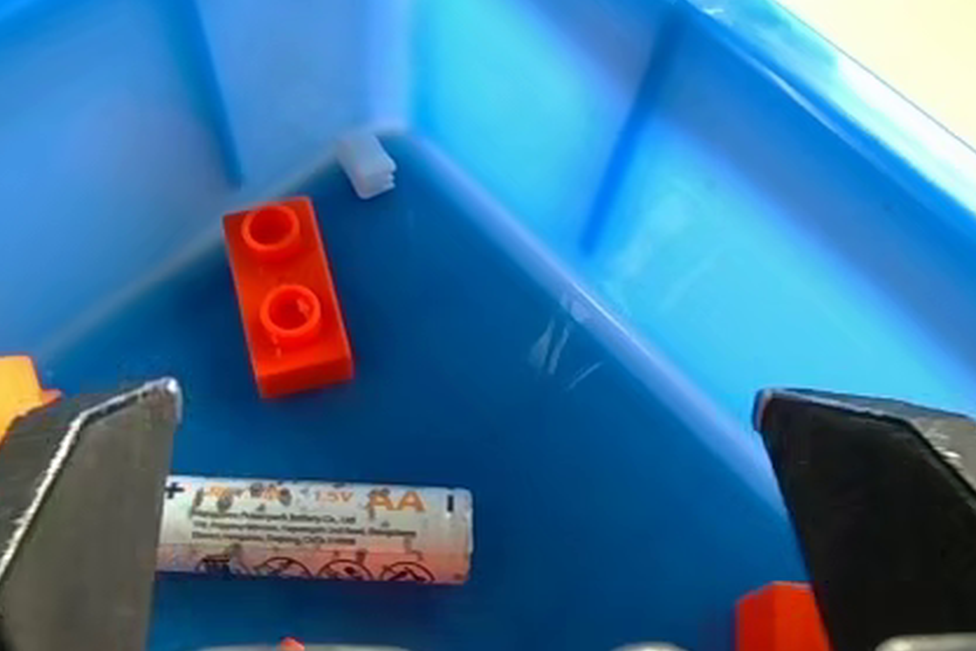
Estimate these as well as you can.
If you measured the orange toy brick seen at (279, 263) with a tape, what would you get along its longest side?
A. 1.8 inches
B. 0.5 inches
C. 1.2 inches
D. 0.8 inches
C
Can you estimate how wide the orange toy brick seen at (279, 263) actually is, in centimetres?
1.5 centimetres
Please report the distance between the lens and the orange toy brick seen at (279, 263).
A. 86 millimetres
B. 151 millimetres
B
